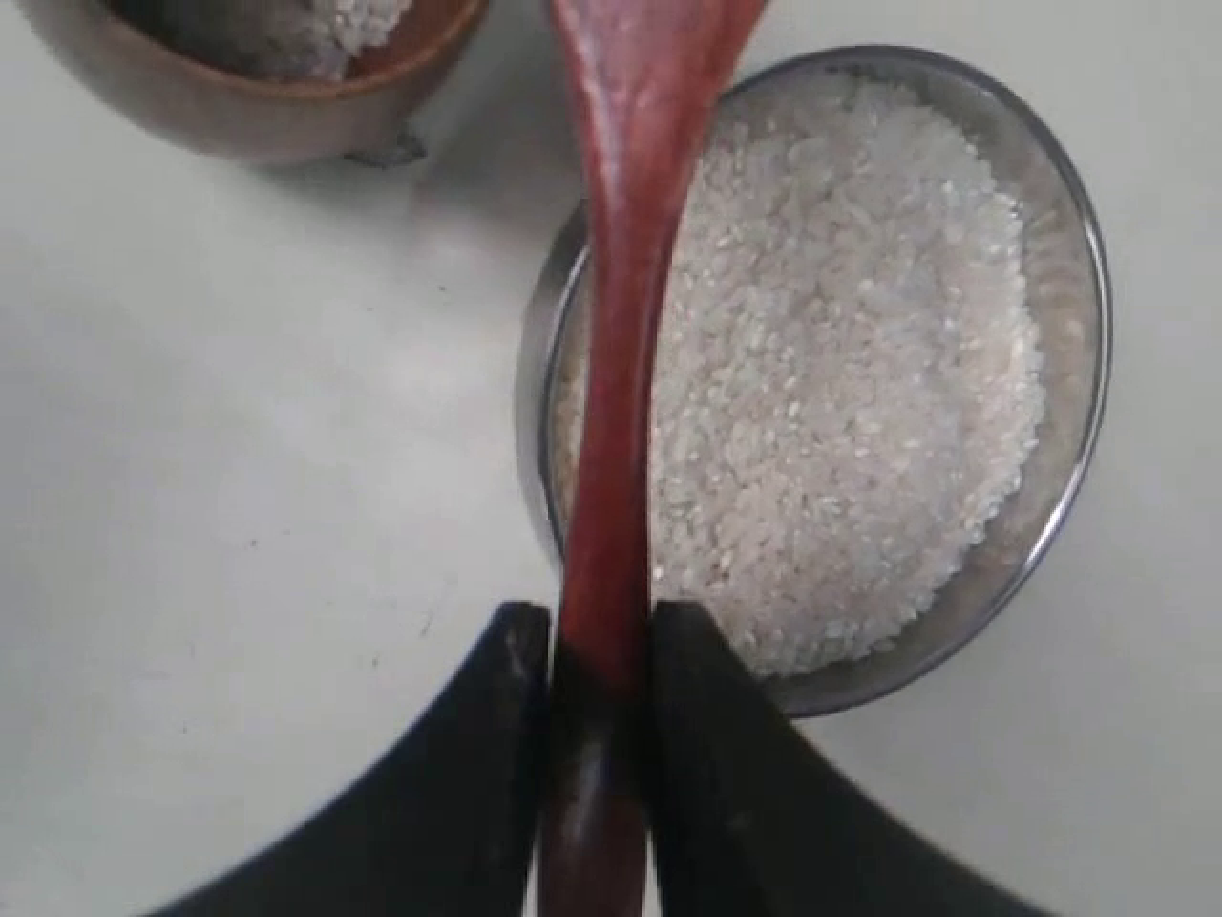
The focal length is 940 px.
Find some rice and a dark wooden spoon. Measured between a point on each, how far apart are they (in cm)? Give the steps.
Rice: at (850, 392), depth ≈ 20.7 cm
Dark wooden spoon: at (652, 62), depth ≈ 10.2 cm
Difference across the image ≈ 5.8 cm
Depth difference = 20.7 - 10.2 = 10.5 cm
Straight-line distance = √(difference across the image² + depth difference²) = √(5.8² + 10.5²) = 12.0 cm
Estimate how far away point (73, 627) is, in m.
0.21
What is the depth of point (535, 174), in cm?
22.0
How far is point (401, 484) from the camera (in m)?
0.23
